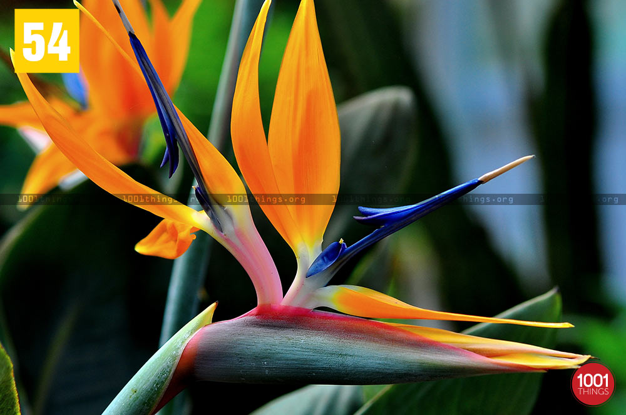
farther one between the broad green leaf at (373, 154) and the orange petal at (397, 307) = broad green leaf
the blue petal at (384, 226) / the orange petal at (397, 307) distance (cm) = 4
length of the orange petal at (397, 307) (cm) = 10
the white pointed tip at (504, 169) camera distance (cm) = 30
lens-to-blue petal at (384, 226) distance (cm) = 30
